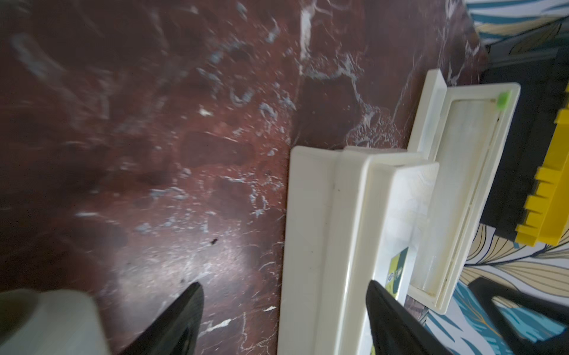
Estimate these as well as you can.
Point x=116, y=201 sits 11.2 cm from the camera.
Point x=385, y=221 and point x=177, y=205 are 13.1 cm apart.
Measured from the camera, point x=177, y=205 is 13.2 cm away.
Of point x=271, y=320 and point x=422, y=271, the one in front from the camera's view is point x=271, y=320.
